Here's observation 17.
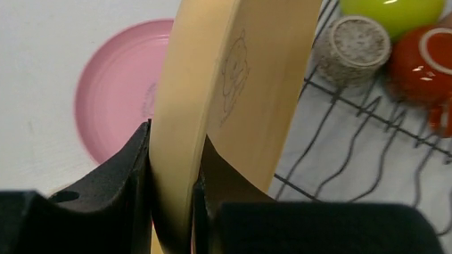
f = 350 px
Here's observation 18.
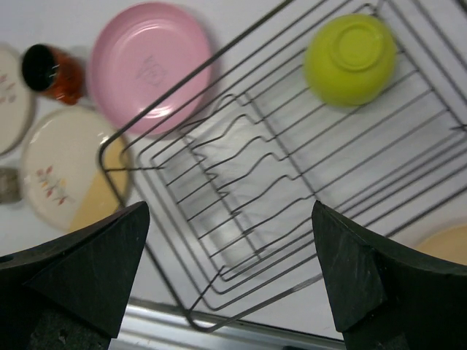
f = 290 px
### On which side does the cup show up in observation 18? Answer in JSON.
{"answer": "left"}

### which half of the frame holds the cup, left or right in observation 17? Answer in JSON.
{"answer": "right"}

